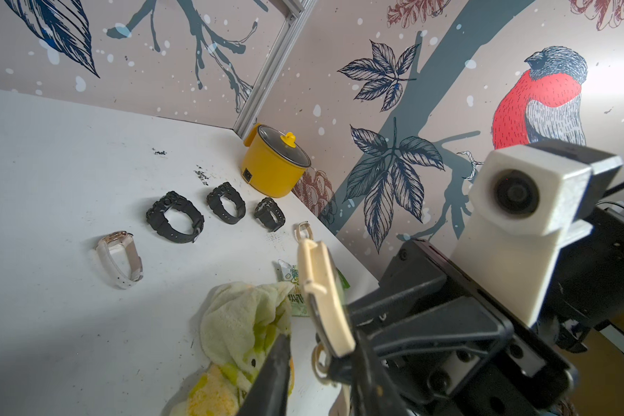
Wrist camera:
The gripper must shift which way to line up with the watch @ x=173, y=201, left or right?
My answer: left.
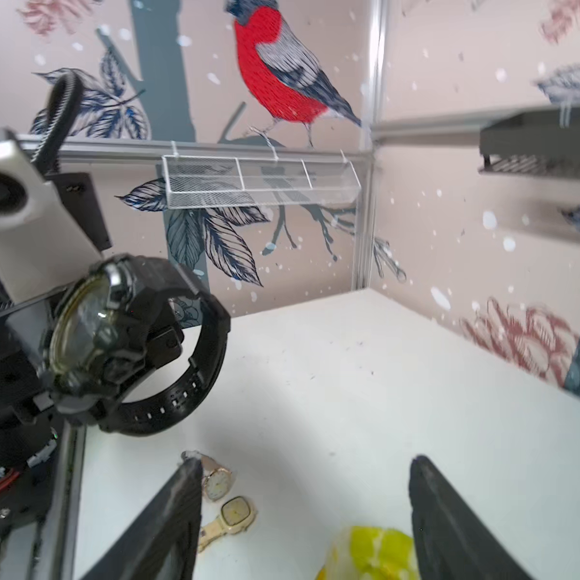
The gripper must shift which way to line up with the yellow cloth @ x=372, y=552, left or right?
My answer: right.
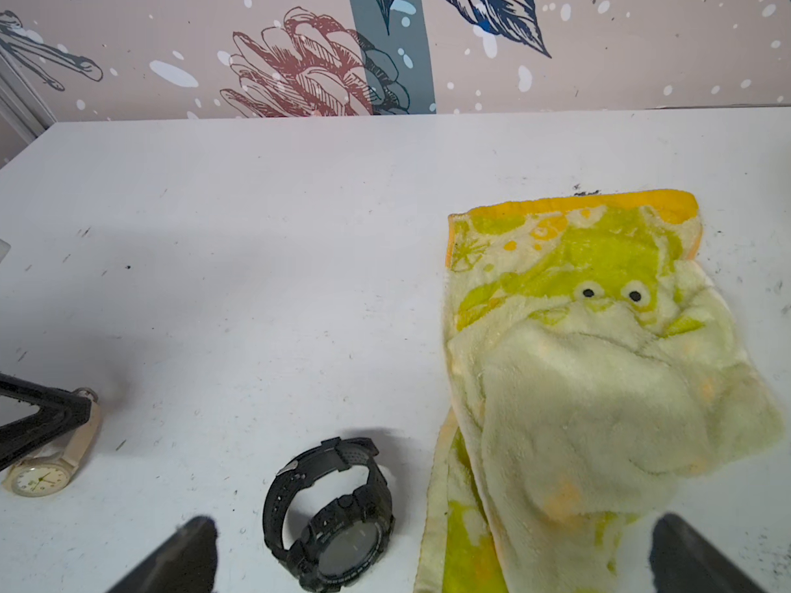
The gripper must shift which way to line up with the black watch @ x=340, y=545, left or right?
My answer: left.
